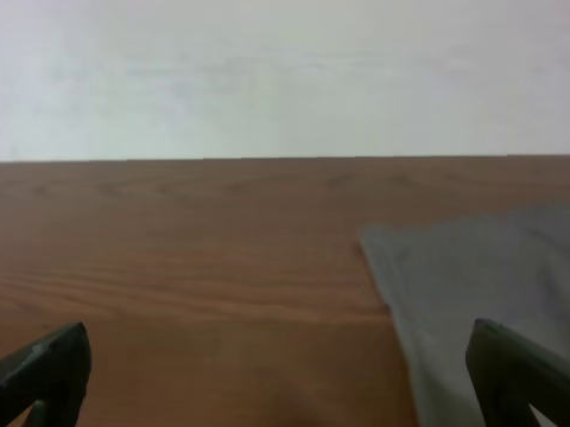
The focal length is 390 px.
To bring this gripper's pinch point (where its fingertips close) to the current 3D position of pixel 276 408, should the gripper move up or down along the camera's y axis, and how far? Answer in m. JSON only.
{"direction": "down", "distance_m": 0.096}

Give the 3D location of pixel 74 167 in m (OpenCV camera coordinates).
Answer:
(-0.348, -0.076, 0.625)

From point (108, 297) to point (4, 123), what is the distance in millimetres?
466

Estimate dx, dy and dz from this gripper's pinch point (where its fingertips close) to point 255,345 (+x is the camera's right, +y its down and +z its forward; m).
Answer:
(-0.020, 0.069, 0.207)

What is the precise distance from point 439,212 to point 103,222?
407mm

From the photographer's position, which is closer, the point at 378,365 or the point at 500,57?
the point at 378,365

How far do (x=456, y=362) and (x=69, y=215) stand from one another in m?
0.467

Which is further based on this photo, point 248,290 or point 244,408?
point 248,290

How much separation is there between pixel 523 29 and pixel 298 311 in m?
0.449

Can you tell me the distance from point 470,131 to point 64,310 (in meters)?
0.547

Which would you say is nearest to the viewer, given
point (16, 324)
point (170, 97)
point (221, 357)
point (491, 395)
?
point (491, 395)

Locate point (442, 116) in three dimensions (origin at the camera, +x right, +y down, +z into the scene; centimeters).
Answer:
(22.1, -13.6, 54.4)

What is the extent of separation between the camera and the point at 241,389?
0.885 feet

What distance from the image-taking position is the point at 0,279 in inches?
15.13

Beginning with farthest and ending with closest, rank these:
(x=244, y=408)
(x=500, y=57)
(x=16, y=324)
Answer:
1. (x=500, y=57)
2. (x=16, y=324)
3. (x=244, y=408)

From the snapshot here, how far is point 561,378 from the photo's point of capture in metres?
0.069

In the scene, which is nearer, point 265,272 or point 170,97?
point 265,272

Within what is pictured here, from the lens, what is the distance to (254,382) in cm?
27.4

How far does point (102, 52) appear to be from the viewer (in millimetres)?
548

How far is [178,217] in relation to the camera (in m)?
0.472

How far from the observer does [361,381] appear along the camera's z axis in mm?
272

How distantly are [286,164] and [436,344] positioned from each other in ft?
1.191

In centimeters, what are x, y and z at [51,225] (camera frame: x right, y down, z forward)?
(-29.0, 1.6, 46.9)

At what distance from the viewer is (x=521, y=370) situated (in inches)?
2.97

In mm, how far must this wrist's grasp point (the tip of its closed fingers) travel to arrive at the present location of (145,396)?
218

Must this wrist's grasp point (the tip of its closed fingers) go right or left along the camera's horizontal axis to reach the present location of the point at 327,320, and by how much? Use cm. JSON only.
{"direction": "right", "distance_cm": 3.7}

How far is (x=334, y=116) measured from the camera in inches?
21.98
